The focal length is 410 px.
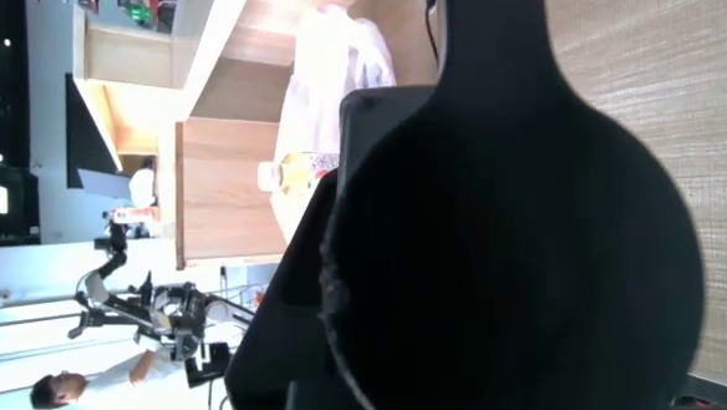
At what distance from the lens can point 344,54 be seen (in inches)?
25.81

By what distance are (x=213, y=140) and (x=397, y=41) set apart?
0.54 m

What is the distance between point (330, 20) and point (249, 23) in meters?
0.30

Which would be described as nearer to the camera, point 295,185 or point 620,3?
point 620,3

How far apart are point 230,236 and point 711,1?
92.9 cm

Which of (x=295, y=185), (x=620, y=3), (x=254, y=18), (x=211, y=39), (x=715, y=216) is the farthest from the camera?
(x=254, y=18)

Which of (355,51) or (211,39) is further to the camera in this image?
(355,51)

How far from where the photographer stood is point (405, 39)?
587mm

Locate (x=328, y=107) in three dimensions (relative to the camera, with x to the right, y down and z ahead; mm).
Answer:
(-57, -161, 672)

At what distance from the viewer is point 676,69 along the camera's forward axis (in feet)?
0.91

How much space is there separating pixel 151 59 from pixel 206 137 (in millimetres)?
201

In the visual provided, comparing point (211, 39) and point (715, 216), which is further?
point (211, 39)

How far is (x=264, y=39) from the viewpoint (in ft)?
2.80

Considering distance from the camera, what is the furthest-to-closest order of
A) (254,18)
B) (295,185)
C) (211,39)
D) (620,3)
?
1. (254,18)
2. (295,185)
3. (211,39)
4. (620,3)

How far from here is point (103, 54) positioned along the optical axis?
866mm

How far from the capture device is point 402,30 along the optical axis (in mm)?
594

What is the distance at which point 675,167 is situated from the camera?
0.28 metres

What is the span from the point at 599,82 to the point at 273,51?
2.456ft

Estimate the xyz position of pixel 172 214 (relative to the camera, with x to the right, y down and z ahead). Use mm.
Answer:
(-448, 23, 968)

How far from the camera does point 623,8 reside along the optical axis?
31.2 cm

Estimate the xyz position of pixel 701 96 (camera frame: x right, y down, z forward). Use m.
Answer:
(0.230, -0.074, 0.266)

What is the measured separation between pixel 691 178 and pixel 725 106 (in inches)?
1.96

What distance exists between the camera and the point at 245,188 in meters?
0.99
